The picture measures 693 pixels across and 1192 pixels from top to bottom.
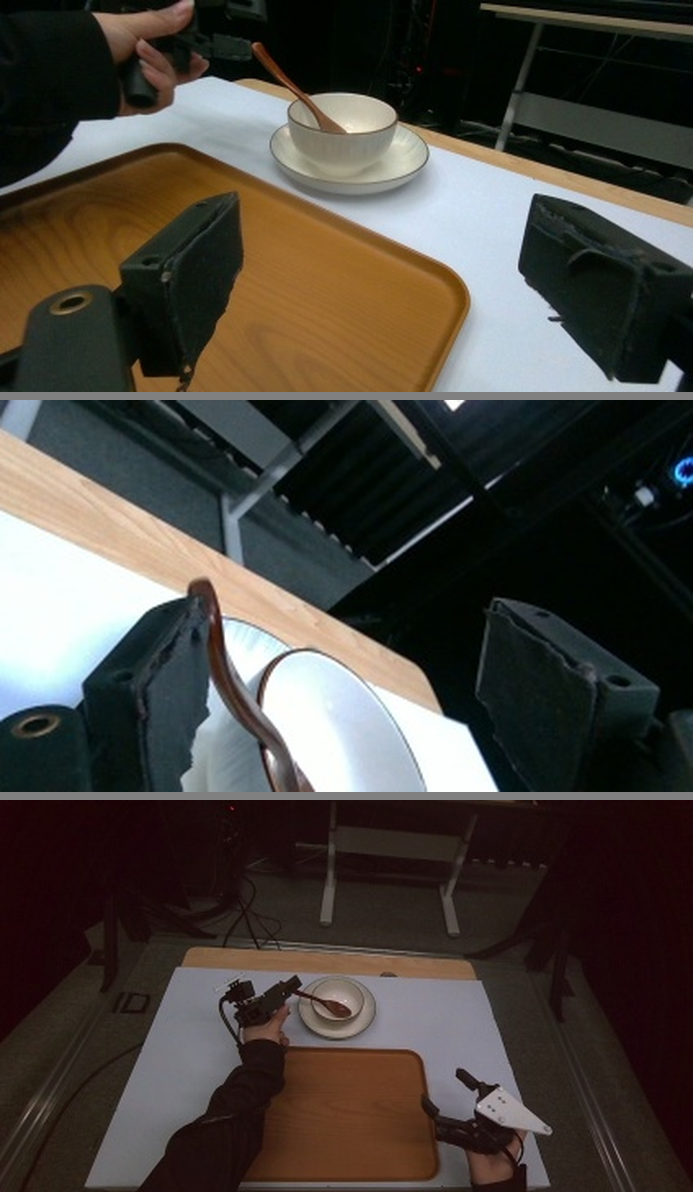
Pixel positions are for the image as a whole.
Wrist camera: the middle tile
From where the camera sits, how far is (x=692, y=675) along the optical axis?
3.611 ft

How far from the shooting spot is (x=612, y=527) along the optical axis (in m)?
1.316

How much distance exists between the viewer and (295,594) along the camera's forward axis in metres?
1.894

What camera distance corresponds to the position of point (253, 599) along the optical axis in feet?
1.341

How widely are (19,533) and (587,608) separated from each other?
132.0 centimetres

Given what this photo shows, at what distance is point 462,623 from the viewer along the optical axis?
4.898 feet

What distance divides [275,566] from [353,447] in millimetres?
699

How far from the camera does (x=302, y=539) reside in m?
2.317

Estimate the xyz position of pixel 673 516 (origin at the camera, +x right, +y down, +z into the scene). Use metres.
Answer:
(0.839, -0.205, 1.318)

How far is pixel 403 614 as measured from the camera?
151.2 centimetres

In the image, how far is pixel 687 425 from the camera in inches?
51.06

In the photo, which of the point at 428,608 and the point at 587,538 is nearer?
the point at 587,538

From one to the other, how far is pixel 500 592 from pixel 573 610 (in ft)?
0.679

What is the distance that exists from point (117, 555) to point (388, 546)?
2.470 metres

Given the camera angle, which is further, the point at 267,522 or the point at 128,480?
the point at 267,522

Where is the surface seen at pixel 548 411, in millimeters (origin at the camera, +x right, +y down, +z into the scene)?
(925, -846, 2324)

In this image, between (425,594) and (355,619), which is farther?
(355,619)
